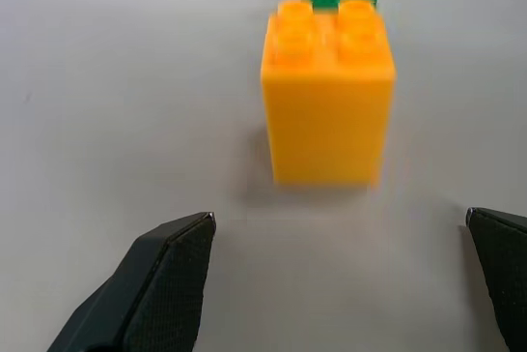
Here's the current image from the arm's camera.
| the yellow-orange cube at column 328, row 106 width, estimated | 1.2 inches |
| longest side of the yellow-orange cube at column 328, row 106 | 1.9 inches |
| the yellow-orange cube at column 328, row 106 distance to camera | 3.7 inches |
